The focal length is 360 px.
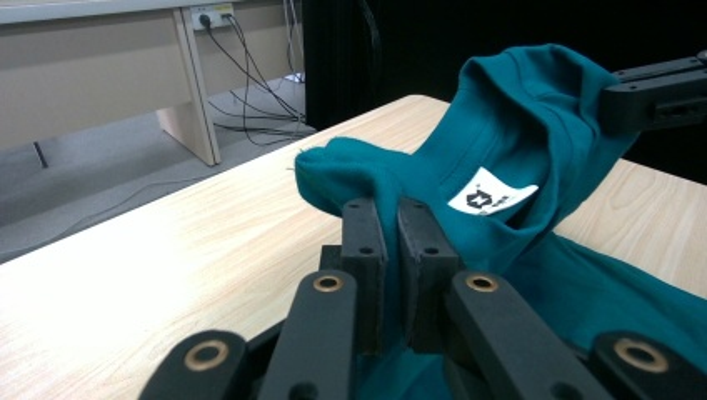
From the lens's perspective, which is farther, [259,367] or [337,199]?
[337,199]

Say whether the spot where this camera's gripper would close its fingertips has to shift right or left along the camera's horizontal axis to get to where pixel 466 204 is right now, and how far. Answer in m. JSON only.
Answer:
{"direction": "right", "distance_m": 0.034}

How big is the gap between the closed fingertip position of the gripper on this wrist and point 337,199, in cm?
1.9

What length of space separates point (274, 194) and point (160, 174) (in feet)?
4.93

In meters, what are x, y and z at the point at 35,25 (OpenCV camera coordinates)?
(-0.971, -0.535, 1.102)

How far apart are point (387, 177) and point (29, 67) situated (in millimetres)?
1502

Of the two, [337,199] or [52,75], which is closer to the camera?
[337,199]

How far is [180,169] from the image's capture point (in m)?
1.70

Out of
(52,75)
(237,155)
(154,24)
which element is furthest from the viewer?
(237,155)

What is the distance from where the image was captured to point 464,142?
16.3cm

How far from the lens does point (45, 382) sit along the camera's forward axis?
223 mm

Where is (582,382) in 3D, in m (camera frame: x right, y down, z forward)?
(0.030, 0.024, 0.047)

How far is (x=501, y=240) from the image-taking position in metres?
0.12

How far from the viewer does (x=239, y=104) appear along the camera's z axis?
2230mm

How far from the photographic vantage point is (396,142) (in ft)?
1.60

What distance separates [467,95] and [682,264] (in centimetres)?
29.1

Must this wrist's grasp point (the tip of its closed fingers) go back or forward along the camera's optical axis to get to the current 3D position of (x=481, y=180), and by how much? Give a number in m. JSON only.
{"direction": "forward", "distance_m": 0.036}

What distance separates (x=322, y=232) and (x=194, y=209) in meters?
0.14

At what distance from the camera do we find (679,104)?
15.9 cm

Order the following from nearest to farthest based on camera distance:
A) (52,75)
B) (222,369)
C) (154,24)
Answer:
(222,369) → (52,75) → (154,24)

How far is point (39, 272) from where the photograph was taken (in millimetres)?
294

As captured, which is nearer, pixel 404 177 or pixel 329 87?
pixel 404 177

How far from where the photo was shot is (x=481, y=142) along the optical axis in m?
0.16

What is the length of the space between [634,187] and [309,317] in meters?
0.48

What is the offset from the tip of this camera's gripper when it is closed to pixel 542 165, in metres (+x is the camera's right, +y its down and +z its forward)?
(0.066, -0.021, 0.030)

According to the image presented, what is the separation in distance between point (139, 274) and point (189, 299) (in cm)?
5.6

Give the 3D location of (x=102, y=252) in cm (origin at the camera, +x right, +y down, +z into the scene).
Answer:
(-21.9, 4.5, 31.4)
